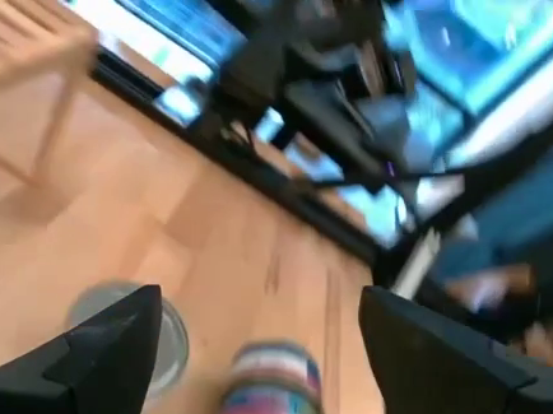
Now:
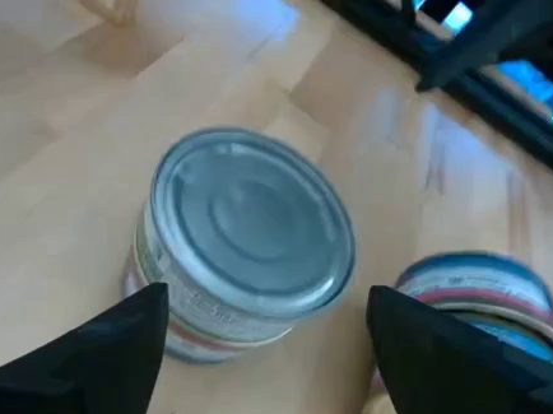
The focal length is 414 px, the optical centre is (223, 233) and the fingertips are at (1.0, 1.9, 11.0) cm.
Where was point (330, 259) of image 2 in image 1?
[174, 357]
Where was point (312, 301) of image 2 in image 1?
[166, 383]
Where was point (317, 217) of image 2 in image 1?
[166, 334]
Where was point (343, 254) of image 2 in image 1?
[181, 353]
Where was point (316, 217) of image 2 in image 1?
[165, 334]
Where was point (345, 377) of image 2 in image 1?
out of view
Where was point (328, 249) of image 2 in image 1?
[173, 351]
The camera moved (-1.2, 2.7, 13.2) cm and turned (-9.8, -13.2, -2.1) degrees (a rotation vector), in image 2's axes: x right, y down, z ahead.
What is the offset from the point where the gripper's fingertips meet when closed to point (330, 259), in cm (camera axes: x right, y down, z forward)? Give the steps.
Match in image 1: (174, 357)
Lens distortion: small
Corrected for the turn = (174, 357) rotated by (9.8, 13.2, 2.1) degrees = (267, 282)
Shift in x = 267 - 330 = -63 px
Pixels from centre = 267 - 223 = 44 px
Depth = (focal length * move right - pixels from centre * move ahead) / shift = (414 * (-1.2) - 44 * 13.2) / (-63) = (-496.8 - 580.8) / (-63) = -1077.6 / (-63) = 17.1 cm
Right of the camera = (x - centre x) * depth / focal length = (330 - 223) * 17.1 / 414 = 4.4 cm
Down from the camera = (y - centre y) * depth / focal length = (259 - 233) * 17.1 / 414 = 1.1 cm
From the fingertips = (right, down, depth) - fingertips = (4.4, 1.1, 17.1) - (1.0, 1.9, 11.0) = (3.4, -0.8, 6.1) cm
Between the fingers? no
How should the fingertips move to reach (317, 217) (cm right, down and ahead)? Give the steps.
Match in image 1: (166, 334)
Lens distortion: small
Corrected for the turn = (166, 334) rotated by (9.8, 13.2, 2.1) degrees = (260, 260)
Shift in x = 260 - 317 = -57 px
Pixels from centre = 260 - 223 = 37 px
Depth = (focal length * move right - pixels from centre * move ahead) / shift = (414 * (-1.2) - 37 * 13.2) / (-57) = (-496.8 - 488.4) / (-57) = -985.2 / (-57) = 17.3 cm
Right of the camera = (x - centre x) * depth / focal length = (317 - 223) * 17.3 / 414 = 3.9 cm
Down from the camera = (y - centre y) * depth / focal length = (217 - 233) * 17.3 / 414 = -0.7 cm
From the fingertips = (right, down, depth) - fingertips = (3.9, -0.7, 17.3) - (1.0, 1.9, 11.0) = (2.9, -2.6, 6.3) cm
Between the fingers? no
